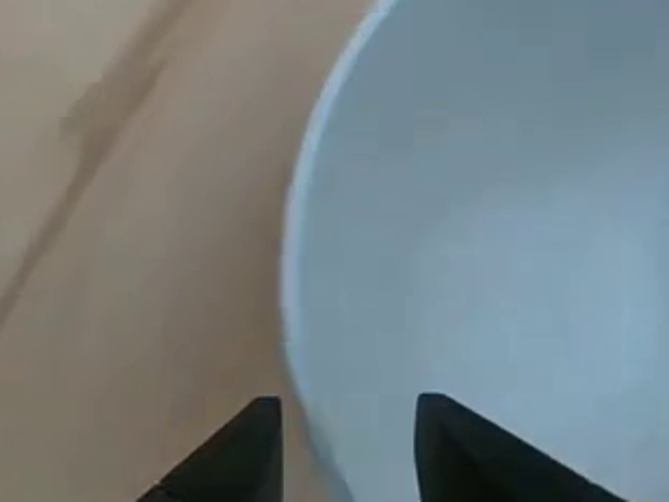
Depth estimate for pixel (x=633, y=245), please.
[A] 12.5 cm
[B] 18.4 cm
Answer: [B] 18.4 cm
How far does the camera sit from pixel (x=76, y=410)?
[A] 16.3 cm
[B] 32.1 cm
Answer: [A] 16.3 cm
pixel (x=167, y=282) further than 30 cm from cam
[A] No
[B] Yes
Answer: [A] No
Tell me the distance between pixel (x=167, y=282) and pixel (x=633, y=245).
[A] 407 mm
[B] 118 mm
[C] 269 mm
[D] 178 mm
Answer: [B] 118 mm
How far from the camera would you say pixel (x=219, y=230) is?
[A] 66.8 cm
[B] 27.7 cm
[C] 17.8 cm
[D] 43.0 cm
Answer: [C] 17.8 cm
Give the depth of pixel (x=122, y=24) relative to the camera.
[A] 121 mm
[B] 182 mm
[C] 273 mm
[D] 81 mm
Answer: [B] 182 mm
